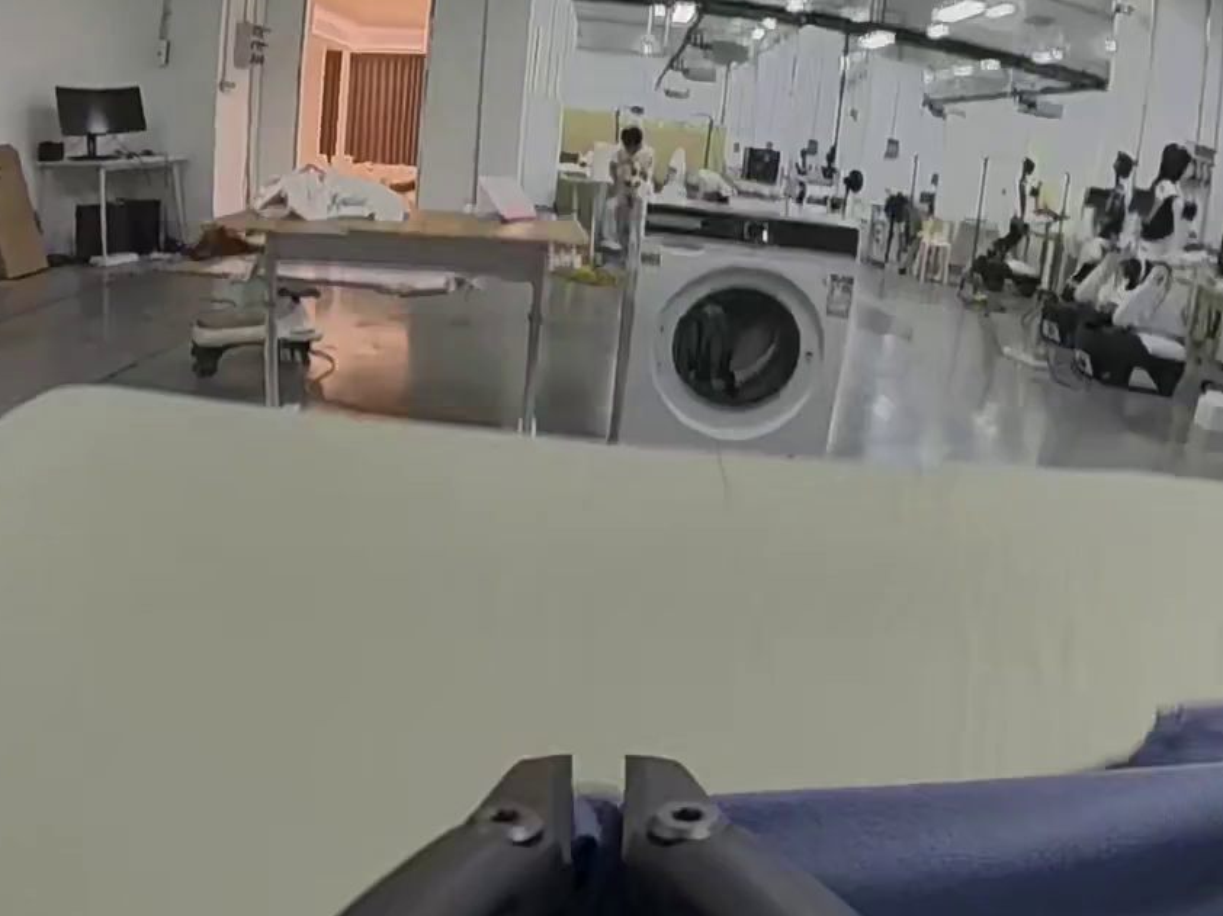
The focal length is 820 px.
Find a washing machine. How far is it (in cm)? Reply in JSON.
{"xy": [744, 293], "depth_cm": 217.3}
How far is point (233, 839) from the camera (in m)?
0.41
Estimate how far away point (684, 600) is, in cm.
73.3
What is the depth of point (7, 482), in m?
0.77
